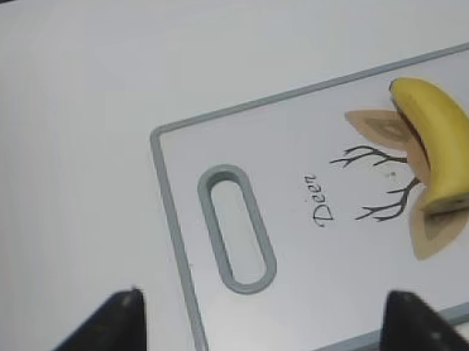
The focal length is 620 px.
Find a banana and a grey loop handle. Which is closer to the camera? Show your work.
Banana: at (458, 186), depth ≈ 41.3 cm
Grey loop handle: at (219, 173), depth ≈ 46.5 cm
Depths: 41.3 < 46.5
Closer to the camera: banana
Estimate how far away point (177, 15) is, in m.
0.585
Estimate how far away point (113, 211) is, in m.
0.462
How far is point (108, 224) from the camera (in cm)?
45.7
